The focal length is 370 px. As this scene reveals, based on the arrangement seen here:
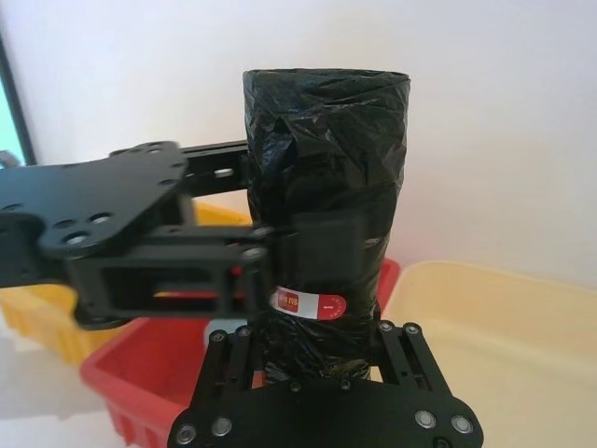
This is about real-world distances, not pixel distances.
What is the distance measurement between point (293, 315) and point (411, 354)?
5.3cm

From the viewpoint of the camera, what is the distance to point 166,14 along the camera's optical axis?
19.25 inches

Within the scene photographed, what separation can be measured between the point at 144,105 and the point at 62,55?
21.8 centimetres

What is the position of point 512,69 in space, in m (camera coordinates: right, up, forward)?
(0.192, 0.137, 0.322)

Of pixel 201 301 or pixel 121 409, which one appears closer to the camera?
pixel 201 301

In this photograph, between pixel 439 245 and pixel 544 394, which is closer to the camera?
pixel 544 394

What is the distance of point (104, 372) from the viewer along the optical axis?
0.249 m

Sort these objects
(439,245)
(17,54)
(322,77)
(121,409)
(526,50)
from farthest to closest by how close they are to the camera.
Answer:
1. (17,54)
2. (439,245)
3. (526,50)
4. (121,409)
5. (322,77)

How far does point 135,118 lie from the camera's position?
0.630 m

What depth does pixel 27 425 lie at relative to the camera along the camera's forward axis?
11.49 inches

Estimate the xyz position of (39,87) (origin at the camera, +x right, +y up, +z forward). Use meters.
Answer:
(-0.532, 0.285, 0.757)

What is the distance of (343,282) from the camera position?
0.115m

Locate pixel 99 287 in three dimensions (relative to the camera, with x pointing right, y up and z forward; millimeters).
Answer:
(-48, -16, 90)

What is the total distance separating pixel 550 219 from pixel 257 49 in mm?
367

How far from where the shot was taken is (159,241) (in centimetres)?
9.6

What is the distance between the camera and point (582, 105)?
1.013ft

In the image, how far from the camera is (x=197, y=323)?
36.2 cm

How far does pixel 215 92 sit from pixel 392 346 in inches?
18.29

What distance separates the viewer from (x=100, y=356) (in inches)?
10.29

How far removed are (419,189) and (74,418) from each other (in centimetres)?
39.5

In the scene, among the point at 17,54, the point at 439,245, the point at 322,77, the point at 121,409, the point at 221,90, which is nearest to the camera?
the point at 322,77

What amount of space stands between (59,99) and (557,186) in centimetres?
85.4

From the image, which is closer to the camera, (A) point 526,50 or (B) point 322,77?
(B) point 322,77
